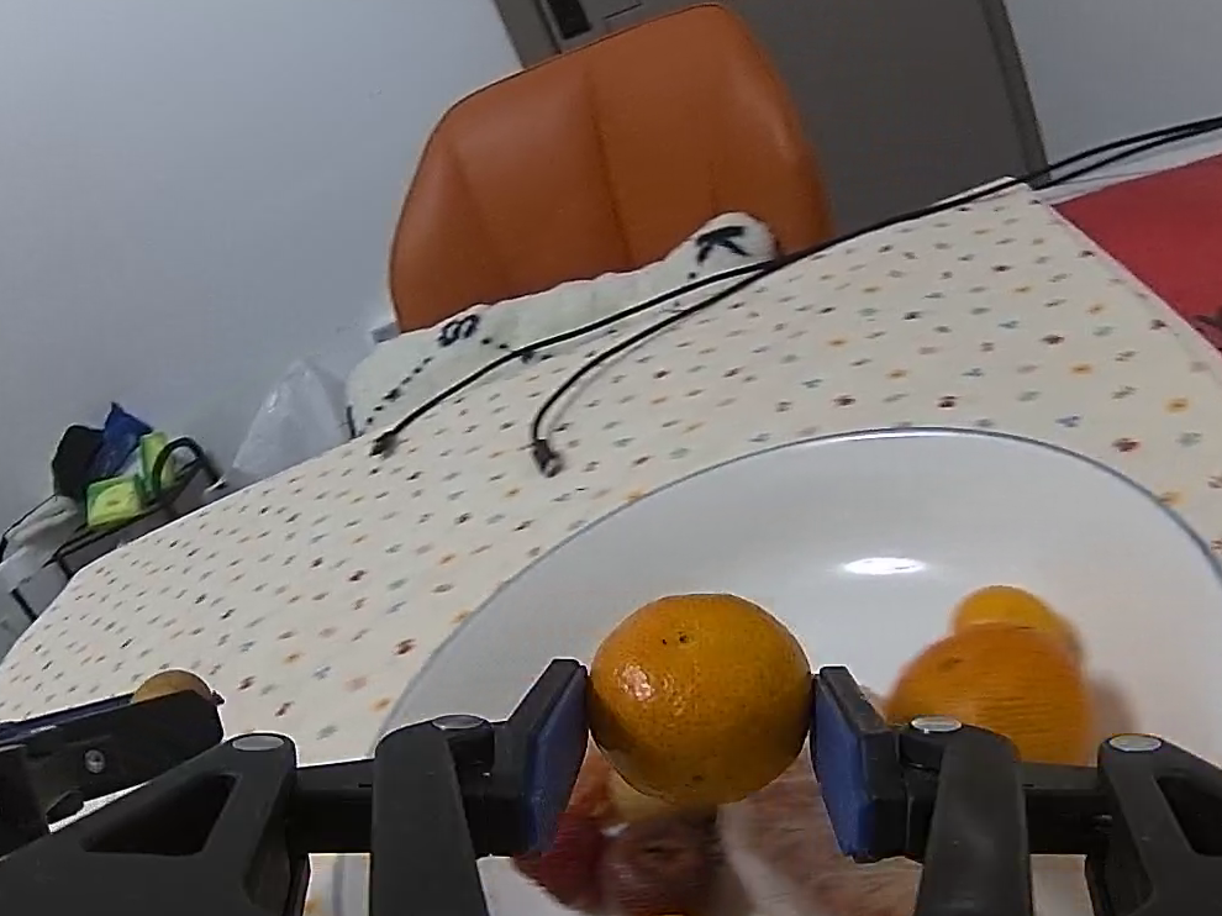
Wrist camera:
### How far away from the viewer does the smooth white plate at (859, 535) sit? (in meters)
It's 0.252 m away.

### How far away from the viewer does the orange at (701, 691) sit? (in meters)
It's 0.127 m away.

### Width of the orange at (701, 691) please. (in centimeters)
I'd put it at 3.2 cm.

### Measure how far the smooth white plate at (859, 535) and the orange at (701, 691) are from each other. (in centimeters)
About 13.3 cm.

